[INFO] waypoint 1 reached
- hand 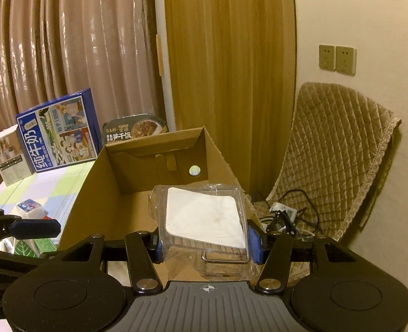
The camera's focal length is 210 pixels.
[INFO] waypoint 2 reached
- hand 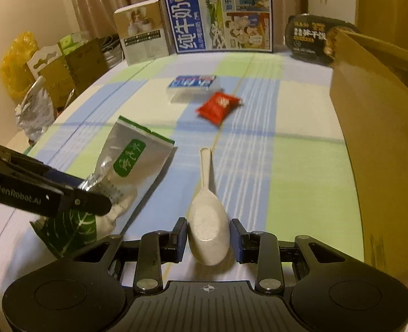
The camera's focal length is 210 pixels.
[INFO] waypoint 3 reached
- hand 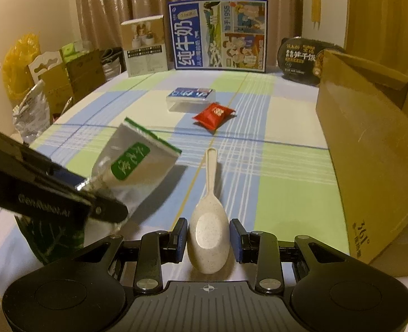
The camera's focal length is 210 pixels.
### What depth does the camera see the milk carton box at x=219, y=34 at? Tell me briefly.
Maybe 19.4 inches.

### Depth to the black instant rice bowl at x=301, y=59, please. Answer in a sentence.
The depth is 17.7 inches.

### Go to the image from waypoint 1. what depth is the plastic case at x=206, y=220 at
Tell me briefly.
Close to 4.8 inches.

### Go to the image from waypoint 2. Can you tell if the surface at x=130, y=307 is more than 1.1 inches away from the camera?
yes

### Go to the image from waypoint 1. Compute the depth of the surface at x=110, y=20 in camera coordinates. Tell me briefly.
Around 42.4 inches.

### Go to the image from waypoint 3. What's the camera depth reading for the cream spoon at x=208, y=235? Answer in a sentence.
I'd estimate 5.1 inches.

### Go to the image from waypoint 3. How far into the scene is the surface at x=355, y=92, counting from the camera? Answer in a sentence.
I'd say 6.6 inches.

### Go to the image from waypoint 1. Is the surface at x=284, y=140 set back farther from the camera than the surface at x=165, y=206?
yes

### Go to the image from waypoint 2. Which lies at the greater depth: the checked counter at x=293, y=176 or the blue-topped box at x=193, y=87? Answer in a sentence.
I think the blue-topped box.

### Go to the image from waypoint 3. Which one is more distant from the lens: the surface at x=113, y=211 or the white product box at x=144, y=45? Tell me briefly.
the white product box at x=144, y=45

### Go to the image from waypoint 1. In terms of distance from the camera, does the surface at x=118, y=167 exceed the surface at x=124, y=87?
no

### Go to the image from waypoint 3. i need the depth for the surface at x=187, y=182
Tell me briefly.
Around 9.5 inches.

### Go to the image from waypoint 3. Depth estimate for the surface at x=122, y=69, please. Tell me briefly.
Looks like 56.3 inches.

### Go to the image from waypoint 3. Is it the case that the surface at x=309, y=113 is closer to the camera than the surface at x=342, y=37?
yes

